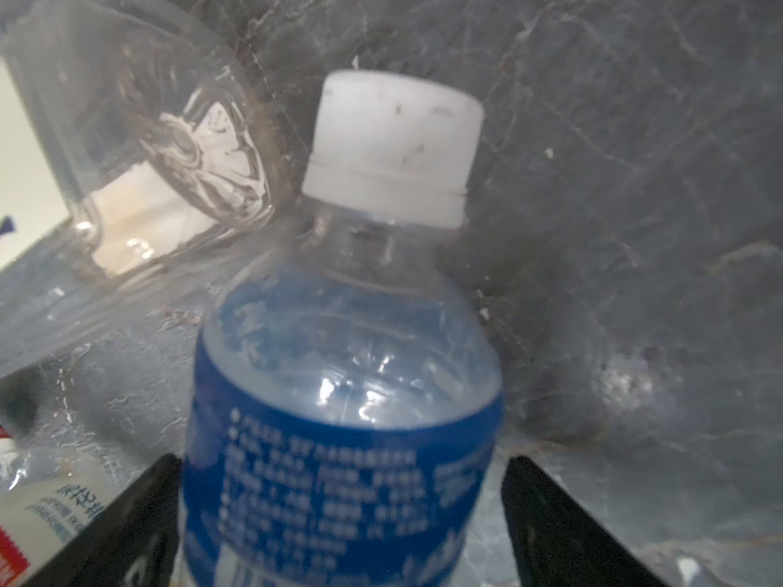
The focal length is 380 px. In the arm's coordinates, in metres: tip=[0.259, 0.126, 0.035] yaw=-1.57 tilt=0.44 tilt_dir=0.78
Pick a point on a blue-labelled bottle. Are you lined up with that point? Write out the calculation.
Blue-labelled bottle: pixel (345, 421)
Where the gripper would land: (369, 413)
Offset right in the picture ~ 0.012 m, after correcting for the viewing angle (in raw pixels, the point is left of the landing spot)
Offset up in the picture ~ 0.036 m, after correcting for the viewing angle (in raw pixels, the point is below the landing spot)
Picture right, in the arm's axes = (cos(yaw), sin(yaw)) = (cos(-1.57), sin(-1.57)) = (0.001, -1.000)
Picture up, in the arm's axes = (-sin(yaw), cos(yaw)) = (1.000, 0.001)
Move = offset right * picture right + offset up * picture up = 0.012 * (0.001, -1.000) + 0.036 * (1.000, 0.001) = (0.036, -0.012) m
New position = tip + move = (0.259, 0.126) + (0.036, -0.012) = (0.295, 0.114) m
Length of the move = sqrt(0.036**2 + (-0.012)**2) = 0.038 m
Lined up (within 0.02 m)? 0.038 >= 0.02, so no
